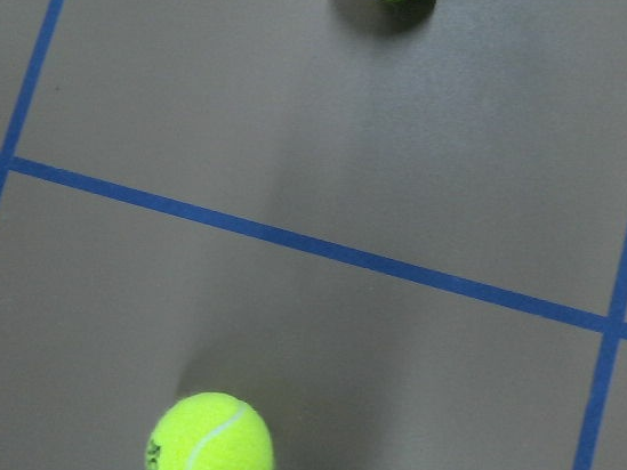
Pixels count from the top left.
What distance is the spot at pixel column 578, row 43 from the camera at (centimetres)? 33.2 centimetres.
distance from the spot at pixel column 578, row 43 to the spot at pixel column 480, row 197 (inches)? Approximately 4.6 inches.
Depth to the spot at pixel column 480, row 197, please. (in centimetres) Depth: 32.8 centimetres.
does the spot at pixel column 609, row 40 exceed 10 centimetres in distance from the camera yes
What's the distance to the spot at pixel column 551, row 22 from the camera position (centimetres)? Somewhere near 33.5 centimetres.
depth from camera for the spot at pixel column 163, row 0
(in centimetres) Roughly 36.2 centimetres from the viewpoint.
